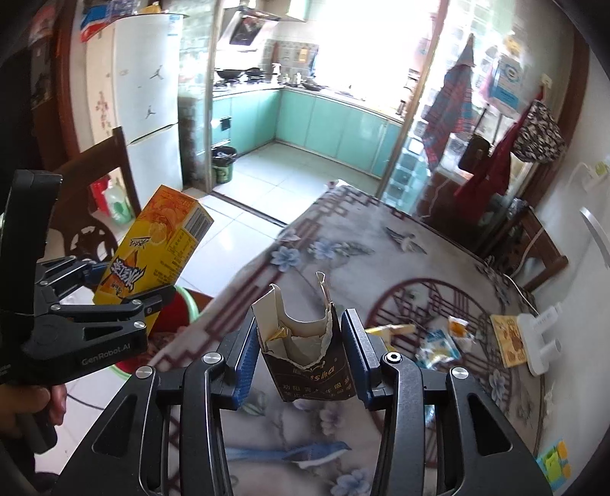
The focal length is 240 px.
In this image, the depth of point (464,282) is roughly 52 cm.
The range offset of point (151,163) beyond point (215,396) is 125 cm.
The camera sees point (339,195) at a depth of 67 cm.
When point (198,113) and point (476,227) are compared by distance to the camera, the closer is point (476,227).
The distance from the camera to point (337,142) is 249 cm.
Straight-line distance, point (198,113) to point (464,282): 184 cm.
